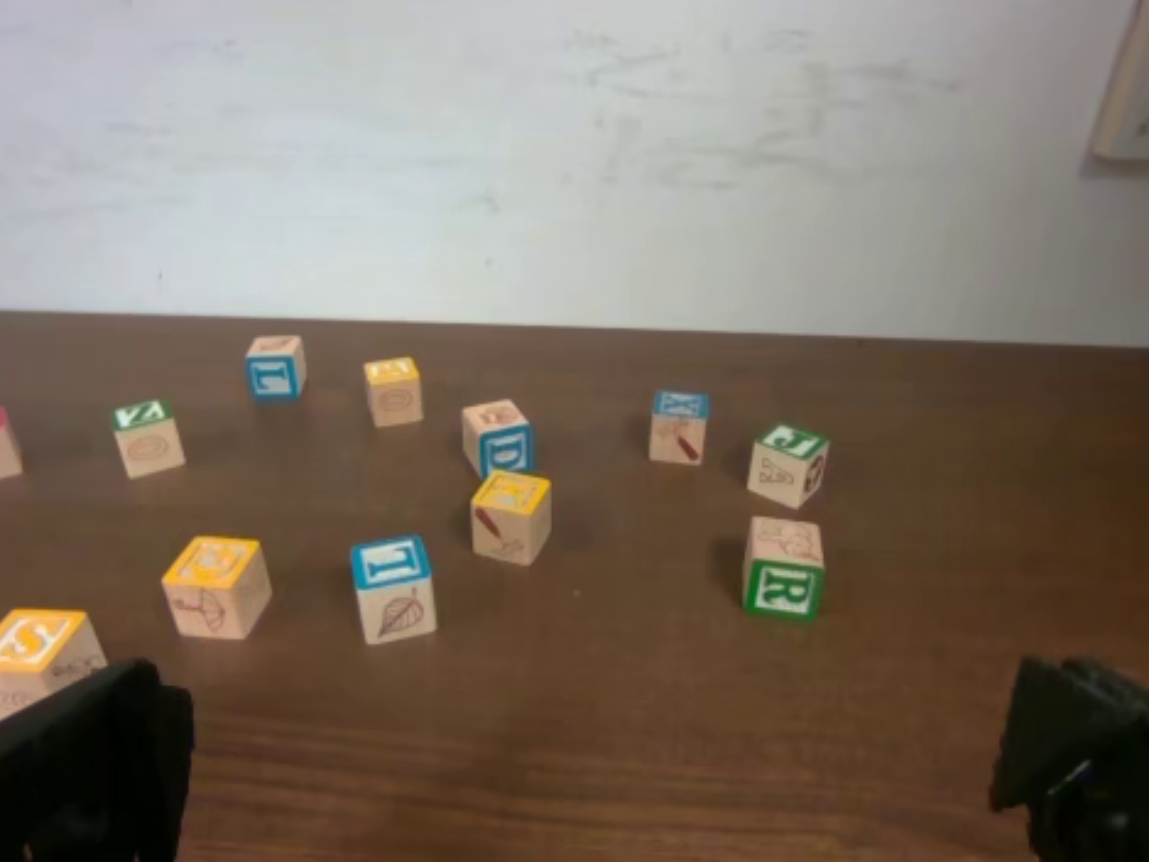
**From the camera's view, which side of the pale block at (x=37, y=652) should I push, right or left, to slide it toward the blue-faced cube at (x=393, y=569)?
A: left
B: right**
A

**If the arm slides the pale block at (x=37, y=652) to the right in the image, does that move it toward or away from the blue-faced cube at (x=393, y=569)?
A: toward
B: away from**
A

